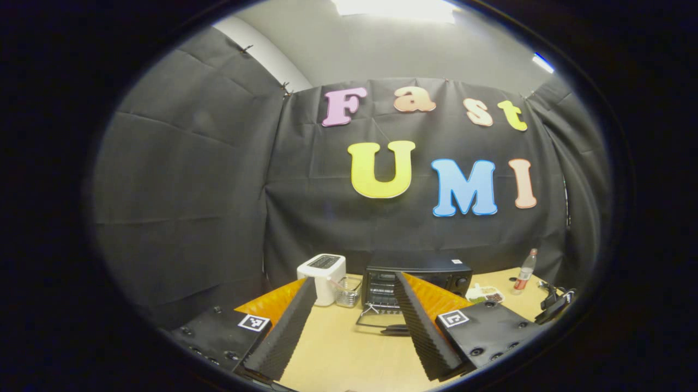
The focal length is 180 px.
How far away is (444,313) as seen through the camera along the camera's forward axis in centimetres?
7.0

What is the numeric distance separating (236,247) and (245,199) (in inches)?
11.63

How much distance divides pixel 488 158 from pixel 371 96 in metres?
0.853

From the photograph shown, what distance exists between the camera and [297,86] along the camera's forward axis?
2.214 meters

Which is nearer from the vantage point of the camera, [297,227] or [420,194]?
[420,194]

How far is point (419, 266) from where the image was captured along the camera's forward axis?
19.45 inches

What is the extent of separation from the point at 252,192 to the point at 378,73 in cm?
278.2

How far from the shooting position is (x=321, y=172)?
3.134ft

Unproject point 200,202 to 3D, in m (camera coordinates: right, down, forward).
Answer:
(-0.671, 0.020, 0.571)

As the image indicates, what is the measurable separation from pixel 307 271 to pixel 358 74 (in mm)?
3159

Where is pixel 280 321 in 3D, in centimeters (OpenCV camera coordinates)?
(-3.9, 7.9, 6.9)

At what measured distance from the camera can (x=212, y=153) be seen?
64.0 centimetres

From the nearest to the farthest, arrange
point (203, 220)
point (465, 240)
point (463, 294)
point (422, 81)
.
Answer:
point (463, 294) < point (203, 220) < point (465, 240) < point (422, 81)

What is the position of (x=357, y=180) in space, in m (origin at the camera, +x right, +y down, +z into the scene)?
(0.042, -0.107, 0.889)

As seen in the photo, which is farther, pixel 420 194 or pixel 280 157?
pixel 280 157

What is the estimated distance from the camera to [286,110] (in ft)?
3.660

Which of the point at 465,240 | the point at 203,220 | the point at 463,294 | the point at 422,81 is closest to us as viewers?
the point at 463,294

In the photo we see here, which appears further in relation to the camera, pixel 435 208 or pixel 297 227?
pixel 297 227

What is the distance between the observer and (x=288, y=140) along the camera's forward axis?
3.438 ft

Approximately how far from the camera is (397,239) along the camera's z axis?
0.822 m

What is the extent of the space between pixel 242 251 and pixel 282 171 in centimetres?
58.4

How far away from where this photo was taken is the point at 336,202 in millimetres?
911

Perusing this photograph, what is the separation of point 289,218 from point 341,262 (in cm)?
47.1
